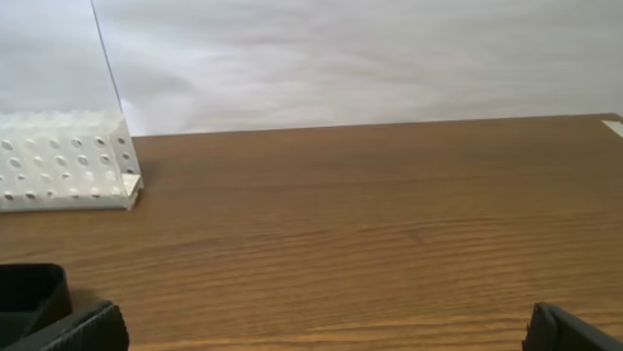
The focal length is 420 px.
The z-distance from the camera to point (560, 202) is 44 cm.
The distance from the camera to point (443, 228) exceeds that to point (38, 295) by 8 cm.
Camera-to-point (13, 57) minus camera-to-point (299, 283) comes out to 21 cm.
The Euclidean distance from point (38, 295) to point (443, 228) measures 36 cm.
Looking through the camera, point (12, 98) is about 58 cm away.
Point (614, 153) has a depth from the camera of 54 cm.
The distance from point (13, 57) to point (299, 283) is 50 cm.
